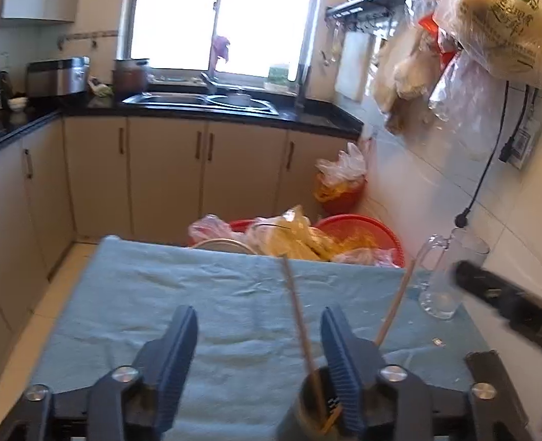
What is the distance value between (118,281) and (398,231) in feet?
2.918

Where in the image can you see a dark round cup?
(311, 431)

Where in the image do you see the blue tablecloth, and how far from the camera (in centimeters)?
(160, 290), 44.7 centimeters

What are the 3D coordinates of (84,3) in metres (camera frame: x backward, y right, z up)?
(-1.335, -1.126, 1.352)

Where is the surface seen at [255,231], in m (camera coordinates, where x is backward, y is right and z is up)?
(-0.926, -0.045, -0.031)

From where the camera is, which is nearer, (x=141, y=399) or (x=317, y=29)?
(x=141, y=399)

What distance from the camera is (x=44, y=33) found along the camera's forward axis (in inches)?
53.48

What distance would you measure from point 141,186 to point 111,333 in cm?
120.5

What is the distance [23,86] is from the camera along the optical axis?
1.331m

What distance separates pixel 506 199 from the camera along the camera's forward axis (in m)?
0.554

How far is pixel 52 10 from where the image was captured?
3.633ft

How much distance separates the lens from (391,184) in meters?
1.099

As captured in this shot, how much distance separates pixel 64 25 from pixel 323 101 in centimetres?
173.4

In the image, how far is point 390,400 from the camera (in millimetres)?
73

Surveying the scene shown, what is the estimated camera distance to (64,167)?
1.316m

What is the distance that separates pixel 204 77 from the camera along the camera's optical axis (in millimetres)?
1625

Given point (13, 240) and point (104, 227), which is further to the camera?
point (104, 227)

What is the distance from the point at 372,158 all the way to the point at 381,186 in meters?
0.155
